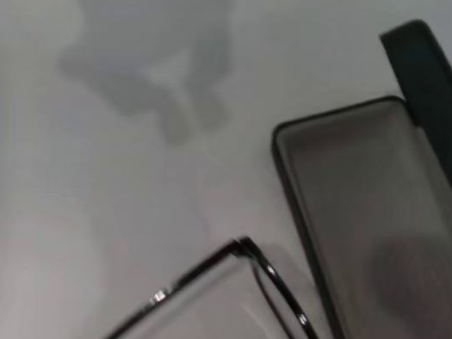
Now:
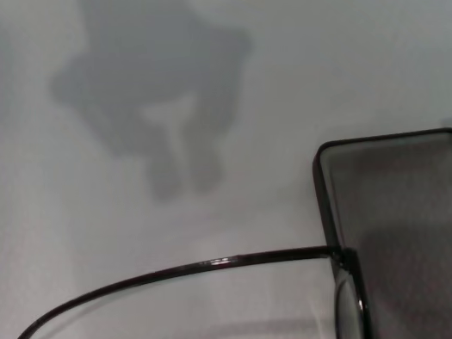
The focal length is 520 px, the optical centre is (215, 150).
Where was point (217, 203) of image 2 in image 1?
[193, 181]
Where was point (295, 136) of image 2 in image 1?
[261, 115]
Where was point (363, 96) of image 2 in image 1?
[320, 74]
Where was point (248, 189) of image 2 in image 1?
[221, 166]
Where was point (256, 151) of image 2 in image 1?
[225, 132]
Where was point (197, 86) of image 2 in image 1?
[167, 79]
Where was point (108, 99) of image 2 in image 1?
[86, 97]
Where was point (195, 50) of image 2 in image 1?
[163, 47]
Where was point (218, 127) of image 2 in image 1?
[189, 114]
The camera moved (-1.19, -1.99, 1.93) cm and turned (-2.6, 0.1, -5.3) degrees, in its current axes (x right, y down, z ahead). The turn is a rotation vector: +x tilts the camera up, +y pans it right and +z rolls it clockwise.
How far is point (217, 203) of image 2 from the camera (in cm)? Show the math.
Same point in image 1: (193, 181)
Lens distortion: small
Without the rotation = (193, 181) rotated by (2.6, -0.1, 5.3) degrees = (190, 155)
Shift in y = 155 - 203 = -48 px
Pixels from centre = 155 - 150 = 5 px
Depth = (focal length · move down - pixels from centre · move ahead) / shift = (520 · (-1.99) - 5 · 1.93) / (-48) = (-1034.8 - 9.65) / (-48) = -1044.45 / (-48) = 21.8 cm
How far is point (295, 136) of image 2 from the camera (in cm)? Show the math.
Same point in image 1: (261, 115)
Lens distortion: small
Without the rotation = (261, 115) rotated by (2.6, -0.1, 5.3) degrees = (264, 96)
Shift in y = 96 - 136 = -40 px
Pixels from centre = 96 - 150 = -54 px
Depth = (focal length · move down - pixels from centre · move ahead) / shift = (520 · (-1.99) - (-54) · 1.93) / (-40) = (-1034.8 - (-104.22)) / (-40) = -930.58 / (-40) = 23.3 cm
